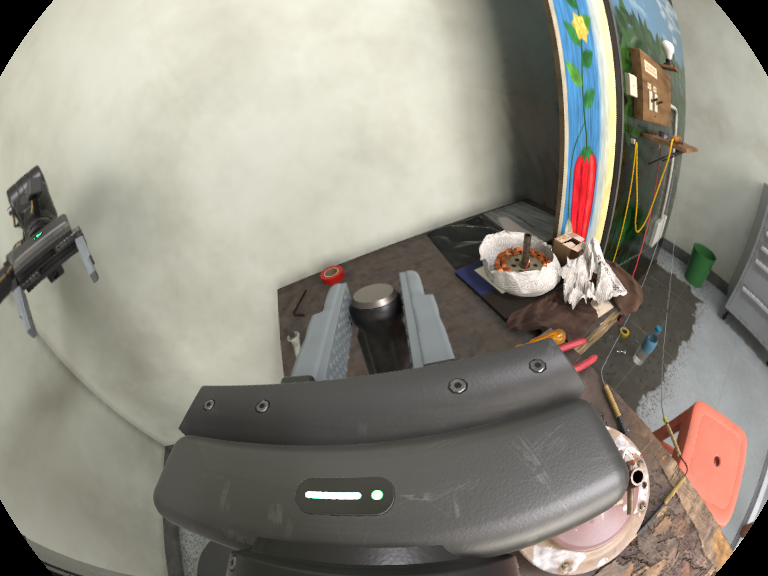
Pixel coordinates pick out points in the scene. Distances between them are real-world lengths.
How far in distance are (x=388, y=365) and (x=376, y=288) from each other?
1.71 inches

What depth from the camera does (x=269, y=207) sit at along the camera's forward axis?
590 mm

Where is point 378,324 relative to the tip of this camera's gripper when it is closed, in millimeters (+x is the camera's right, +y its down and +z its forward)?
(2, 15, -23)

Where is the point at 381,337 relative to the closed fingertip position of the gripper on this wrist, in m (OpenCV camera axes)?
(0.003, 0.023, -0.018)

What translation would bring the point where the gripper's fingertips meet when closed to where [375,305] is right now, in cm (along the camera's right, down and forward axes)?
(0.0, 0.6, -2.4)

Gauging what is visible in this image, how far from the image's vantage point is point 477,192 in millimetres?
780

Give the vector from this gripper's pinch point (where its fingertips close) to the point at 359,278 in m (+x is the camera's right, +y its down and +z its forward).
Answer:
(-0.058, -0.027, 0.516)

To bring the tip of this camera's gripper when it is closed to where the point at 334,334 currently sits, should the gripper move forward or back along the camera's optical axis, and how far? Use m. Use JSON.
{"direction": "back", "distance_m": 0.045}

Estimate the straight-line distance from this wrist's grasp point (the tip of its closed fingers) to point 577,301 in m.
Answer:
0.45

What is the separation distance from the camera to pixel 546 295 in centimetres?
47.7

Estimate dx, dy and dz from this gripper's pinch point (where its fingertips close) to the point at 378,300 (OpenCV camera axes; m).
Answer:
(0.002, 0.004, -0.024)

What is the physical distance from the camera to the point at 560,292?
480 millimetres

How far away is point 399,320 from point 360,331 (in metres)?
0.02

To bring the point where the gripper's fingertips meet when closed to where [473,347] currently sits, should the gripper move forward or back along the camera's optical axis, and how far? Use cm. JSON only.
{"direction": "forward", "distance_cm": 28.3}

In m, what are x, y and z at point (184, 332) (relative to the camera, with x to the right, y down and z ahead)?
(-0.632, 0.141, 0.663)

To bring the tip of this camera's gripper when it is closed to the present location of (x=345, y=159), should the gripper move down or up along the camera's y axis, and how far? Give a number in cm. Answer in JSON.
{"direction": "up", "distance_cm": 32.0}

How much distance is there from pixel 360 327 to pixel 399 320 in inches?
0.80

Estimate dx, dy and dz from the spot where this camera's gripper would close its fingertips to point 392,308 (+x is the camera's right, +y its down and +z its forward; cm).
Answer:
(0.9, 0.8, -2.3)

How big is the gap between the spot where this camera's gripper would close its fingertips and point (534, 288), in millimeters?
415

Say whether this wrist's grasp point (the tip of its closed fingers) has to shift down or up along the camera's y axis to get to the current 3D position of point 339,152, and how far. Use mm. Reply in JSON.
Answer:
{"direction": "up", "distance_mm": 333}
